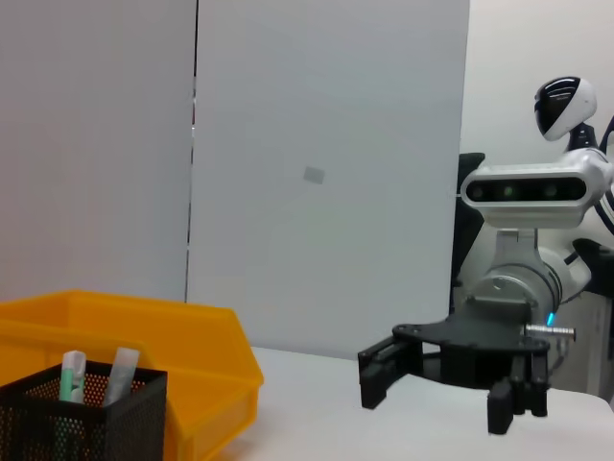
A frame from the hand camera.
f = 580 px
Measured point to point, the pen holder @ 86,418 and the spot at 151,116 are 21.8 inches apart.
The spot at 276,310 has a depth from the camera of 34.1 inches.
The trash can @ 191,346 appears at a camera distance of 21.1 inches.
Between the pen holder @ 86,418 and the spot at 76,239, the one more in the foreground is the pen holder @ 86,418.
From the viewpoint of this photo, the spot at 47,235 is 24.9 inches away.
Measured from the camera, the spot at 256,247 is 34.2 inches away.
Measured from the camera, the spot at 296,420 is 23.4 inches away.
